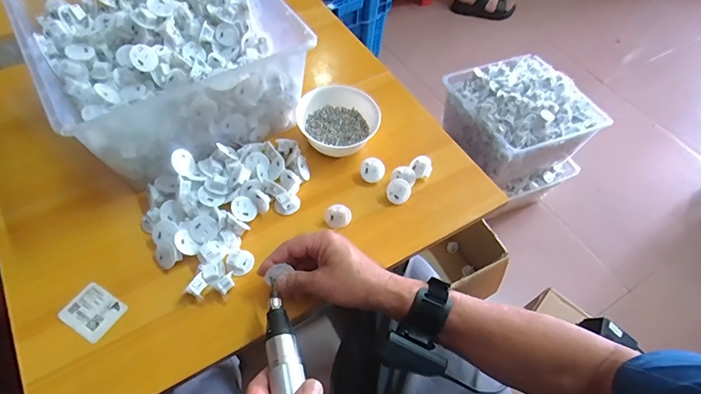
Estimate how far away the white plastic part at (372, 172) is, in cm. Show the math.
Opposite edges: (372, 157), (372, 183)
Physical span ≈ 3.7 cm
Span in the image = 183 − 157 = 26 px
Focal length ≈ 400 px
Depth = focal length × physical span ÷ span in the image = 400 × 3.7 ÷ 26 = 56.9 cm
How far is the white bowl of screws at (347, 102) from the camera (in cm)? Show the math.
Opposite edges: (295, 118), (381, 118)
Physical span ≈ 12.3 cm
Span in the image = 381 − 295 = 86 px
Depth = focal length × physical span ÷ span in the image = 400 × 12.3 ÷ 86 = 57.2 cm
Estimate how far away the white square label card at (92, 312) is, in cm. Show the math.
Opposite edges: (109, 292), (73, 330)
Physical span ≈ 5.9 cm
Span in the image = √((109 − 73)² + (330 − 292)²) = 52 px
Depth = focal length × physical span ÷ span in the image = 400 × 5.9 ÷ 52 = 45.4 cm
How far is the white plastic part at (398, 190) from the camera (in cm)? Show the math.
Opposite edges: (398, 178), (398, 205)
Physical span ≈ 3.6 cm
Span in the image = 205 − 178 = 27 px
Depth = focal length × physical span ÷ span in the image = 400 × 3.6 ÷ 27 = 53.3 cm
